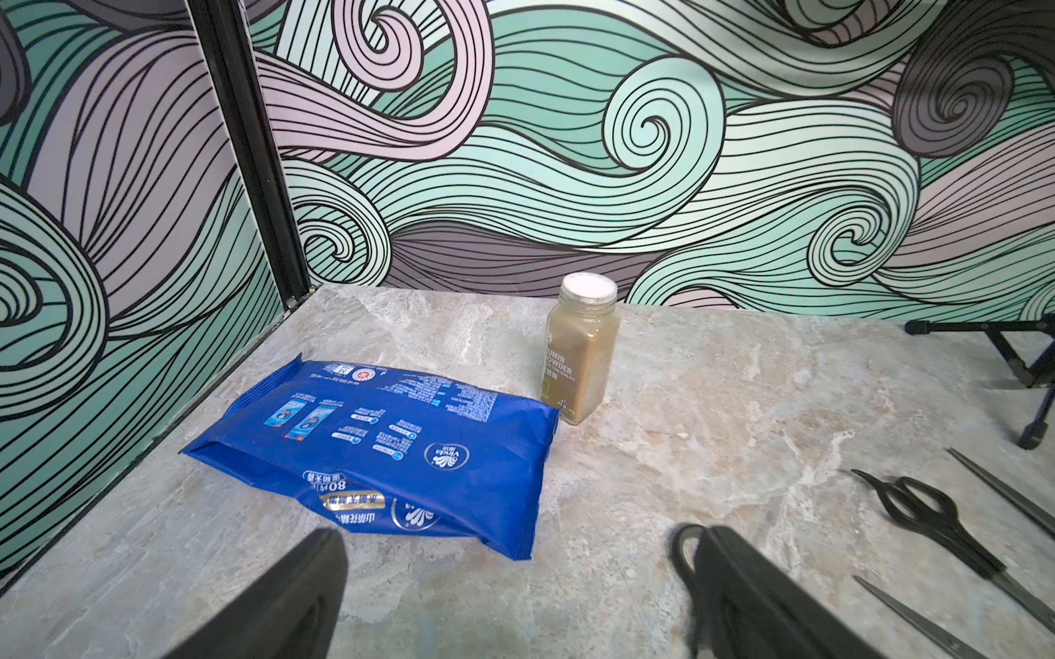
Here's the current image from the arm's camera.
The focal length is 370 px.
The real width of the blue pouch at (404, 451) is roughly 12 centimetres.
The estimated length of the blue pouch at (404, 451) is 22 centimetres.
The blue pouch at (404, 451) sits 23 centimetres from the camera.
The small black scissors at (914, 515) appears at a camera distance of 25 centimetres.
